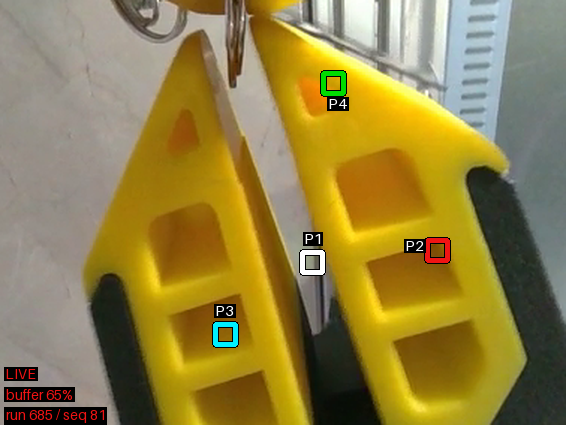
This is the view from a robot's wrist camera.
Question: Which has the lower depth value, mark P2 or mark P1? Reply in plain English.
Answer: Mark P2 is closest.

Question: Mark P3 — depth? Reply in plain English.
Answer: 8 centimetres, roughly.

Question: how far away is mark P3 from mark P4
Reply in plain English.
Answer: Close to 4 centimetres.

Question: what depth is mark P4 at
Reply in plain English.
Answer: 8 centimetres or so.

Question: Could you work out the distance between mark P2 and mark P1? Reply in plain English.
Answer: I get 41 centimetres.

